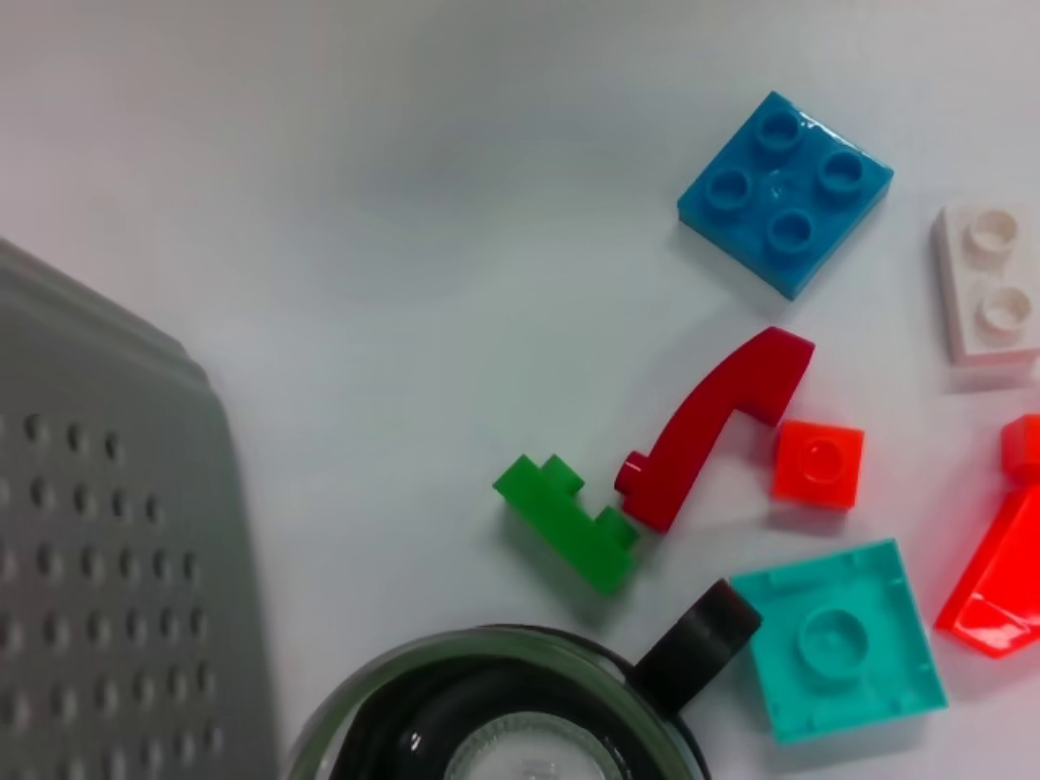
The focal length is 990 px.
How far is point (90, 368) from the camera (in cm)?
16.9
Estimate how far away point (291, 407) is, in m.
0.227
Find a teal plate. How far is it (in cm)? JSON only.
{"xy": [837, 636], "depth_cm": 18.8}
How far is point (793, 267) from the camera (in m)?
0.203
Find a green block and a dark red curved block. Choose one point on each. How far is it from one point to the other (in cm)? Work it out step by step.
Green block: pixel (569, 520), depth ~ 19.8 cm
Dark red curved block: pixel (715, 428), depth ~ 19.9 cm
Difference across the image ~ 3.5 cm
Depth difference = 19.9 - 19.8 = 0.1 cm
Straight-line distance = sqrt(difference across the image**2 + depth difference**2) = sqrt(3.5**2 + 0.1**2) = 3.5 cm
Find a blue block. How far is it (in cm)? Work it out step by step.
Position in the image: (784, 189)
Opposite edges: (735, 259), (829, 130)
Size in the image = sqrt((829 - 735)**2 + (259 - 130)**2) = 160 px
Actual size ~ 3.2 cm
Depth = focal length * actual size / size in the image = 990 * 3.2 / 160 = 19.8 cm
